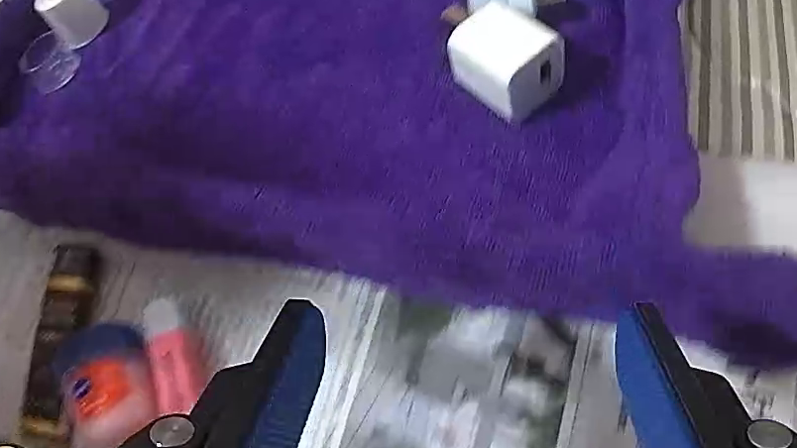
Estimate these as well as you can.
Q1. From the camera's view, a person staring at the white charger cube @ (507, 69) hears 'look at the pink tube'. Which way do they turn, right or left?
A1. left

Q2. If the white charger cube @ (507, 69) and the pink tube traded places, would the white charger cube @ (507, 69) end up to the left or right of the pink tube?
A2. left

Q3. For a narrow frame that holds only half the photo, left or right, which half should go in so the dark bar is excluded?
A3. right

